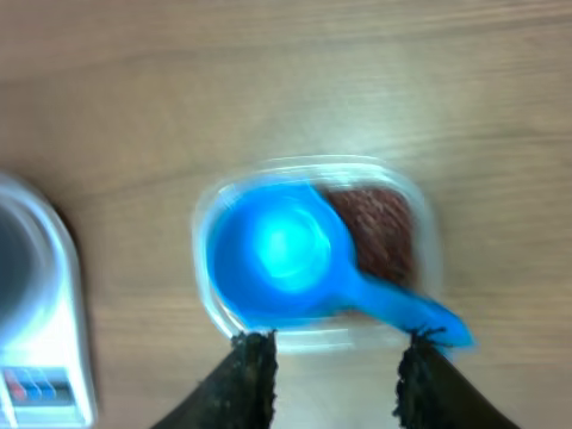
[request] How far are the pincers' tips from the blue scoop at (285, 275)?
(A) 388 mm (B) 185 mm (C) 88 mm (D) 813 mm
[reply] (B) 185 mm
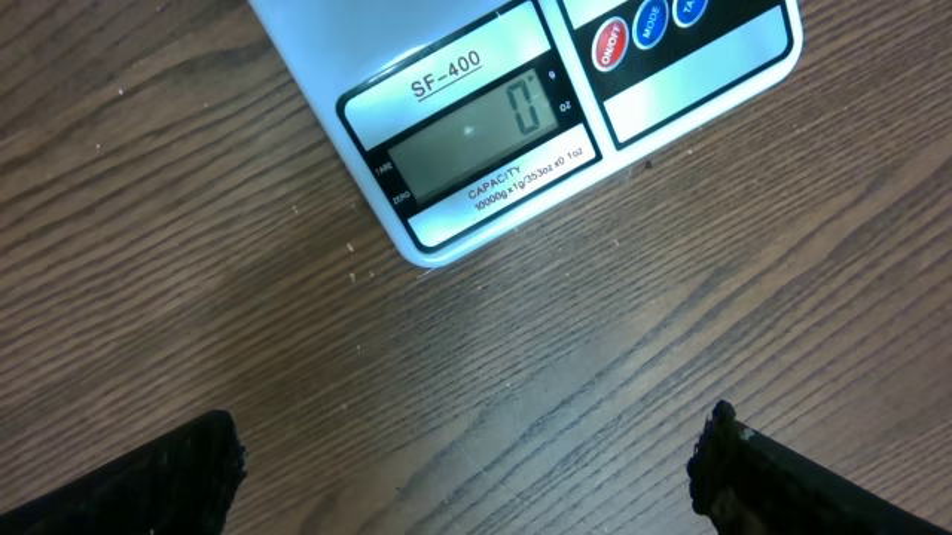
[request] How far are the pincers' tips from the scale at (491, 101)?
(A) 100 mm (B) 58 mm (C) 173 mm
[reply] (A) 100 mm
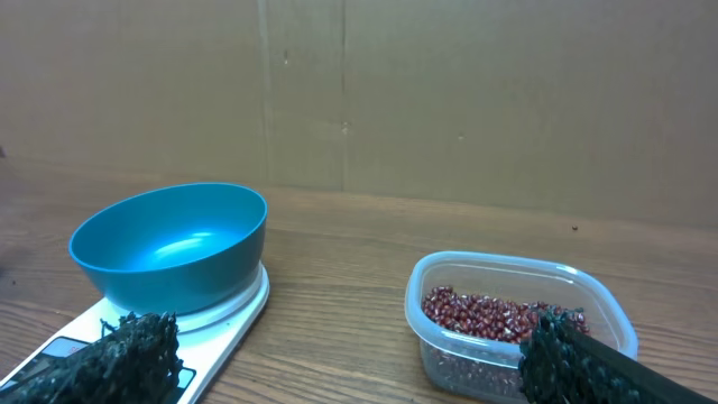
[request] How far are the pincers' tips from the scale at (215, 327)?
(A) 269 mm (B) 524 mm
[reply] (A) 269 mm
